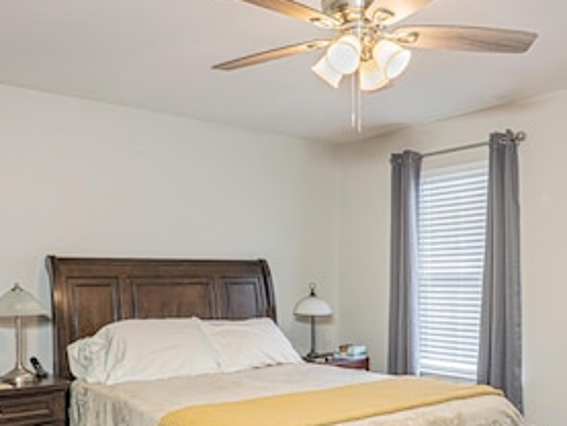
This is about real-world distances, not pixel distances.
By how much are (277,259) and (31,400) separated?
235cm

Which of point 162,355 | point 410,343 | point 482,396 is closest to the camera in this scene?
point 482,396

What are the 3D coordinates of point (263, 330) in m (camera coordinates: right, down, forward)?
(-0.14, 0.86, 4.27)

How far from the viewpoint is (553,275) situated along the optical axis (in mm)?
3927

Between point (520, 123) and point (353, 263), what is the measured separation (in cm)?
193

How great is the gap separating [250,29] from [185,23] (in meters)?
0.31

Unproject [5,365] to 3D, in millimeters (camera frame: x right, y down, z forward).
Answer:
(-1764, 987, 3862)

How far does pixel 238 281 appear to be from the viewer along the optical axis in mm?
4747

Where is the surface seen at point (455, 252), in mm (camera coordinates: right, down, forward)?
(1350, 319, 4564)

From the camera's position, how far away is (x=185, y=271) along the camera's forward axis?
450 cm

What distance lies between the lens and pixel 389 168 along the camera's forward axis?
517 centimetres

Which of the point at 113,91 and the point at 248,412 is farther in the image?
the point at 113,91

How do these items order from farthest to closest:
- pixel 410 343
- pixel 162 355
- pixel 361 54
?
pixel 410 343 → pixel 162 355 → pixel 361 54

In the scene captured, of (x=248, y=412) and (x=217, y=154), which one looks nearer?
(x=248, y=412)

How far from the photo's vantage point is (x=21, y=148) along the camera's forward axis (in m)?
4.06

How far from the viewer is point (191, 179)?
4.76 metres

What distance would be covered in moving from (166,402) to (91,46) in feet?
6.27

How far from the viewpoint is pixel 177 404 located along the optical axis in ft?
9.42

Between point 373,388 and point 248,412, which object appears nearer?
point 248,412

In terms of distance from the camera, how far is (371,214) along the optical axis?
529 centimetres

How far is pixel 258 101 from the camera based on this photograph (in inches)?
169

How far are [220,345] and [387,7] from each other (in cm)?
257

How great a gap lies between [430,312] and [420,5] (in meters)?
3.11
